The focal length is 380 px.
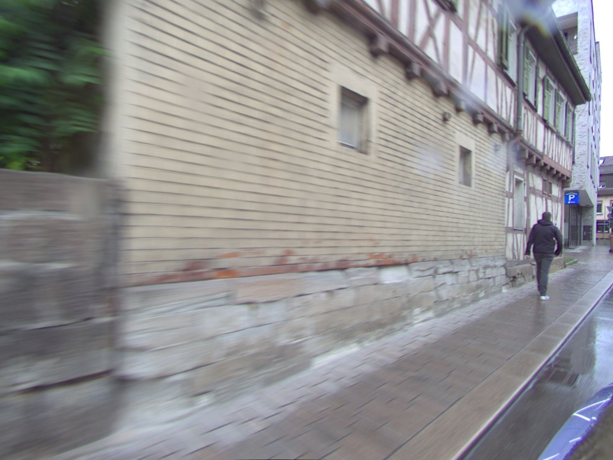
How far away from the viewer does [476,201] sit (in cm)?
746

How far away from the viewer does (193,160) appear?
2.78 metres

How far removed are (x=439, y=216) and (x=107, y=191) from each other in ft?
16.7

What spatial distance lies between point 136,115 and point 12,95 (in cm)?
86

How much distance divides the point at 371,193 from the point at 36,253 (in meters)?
3.52

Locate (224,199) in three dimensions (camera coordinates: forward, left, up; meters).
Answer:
(3.01, 0.66, 0.24)

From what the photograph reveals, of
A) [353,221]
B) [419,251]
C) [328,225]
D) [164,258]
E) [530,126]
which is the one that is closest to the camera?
[164,258]

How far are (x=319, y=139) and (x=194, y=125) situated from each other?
147 centimetres

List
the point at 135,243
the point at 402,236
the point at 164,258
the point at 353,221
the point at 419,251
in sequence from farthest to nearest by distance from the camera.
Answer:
the point at 419,251
the point at 402,236
the point at 353,221
the point at 164,258
the point at 135,243

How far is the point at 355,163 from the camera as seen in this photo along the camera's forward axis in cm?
439

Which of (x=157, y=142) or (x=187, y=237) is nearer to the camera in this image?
(x=157, y=142)

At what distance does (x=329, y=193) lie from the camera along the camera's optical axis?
4037mm

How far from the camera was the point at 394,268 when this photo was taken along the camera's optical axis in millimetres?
5173

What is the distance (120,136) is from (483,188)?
7041mm

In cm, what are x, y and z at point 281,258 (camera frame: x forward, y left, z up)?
(351, 24, -26)

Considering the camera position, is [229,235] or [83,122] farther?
[229,235]

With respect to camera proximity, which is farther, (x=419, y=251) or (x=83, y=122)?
(x=419, y=251)

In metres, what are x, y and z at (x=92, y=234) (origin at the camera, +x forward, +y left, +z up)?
(2.28, 1.33, -0.03)

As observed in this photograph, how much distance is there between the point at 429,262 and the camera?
582cm

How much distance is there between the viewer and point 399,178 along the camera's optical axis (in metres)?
5.17

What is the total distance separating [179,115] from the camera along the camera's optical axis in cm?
271

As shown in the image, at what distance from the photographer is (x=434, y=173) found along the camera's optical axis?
5981mm

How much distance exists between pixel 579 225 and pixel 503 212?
25.5 metres
